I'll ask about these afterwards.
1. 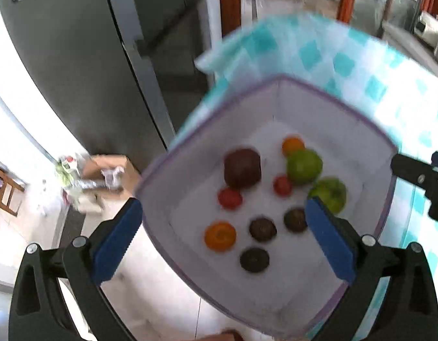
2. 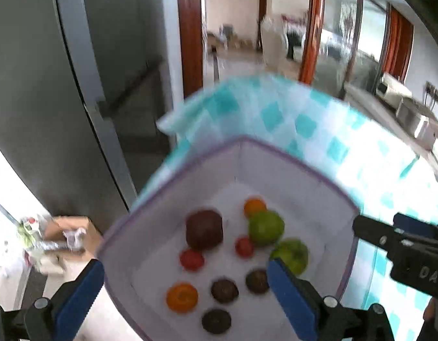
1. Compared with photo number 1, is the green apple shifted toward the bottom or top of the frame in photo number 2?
bottom
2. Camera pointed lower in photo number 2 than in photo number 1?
no
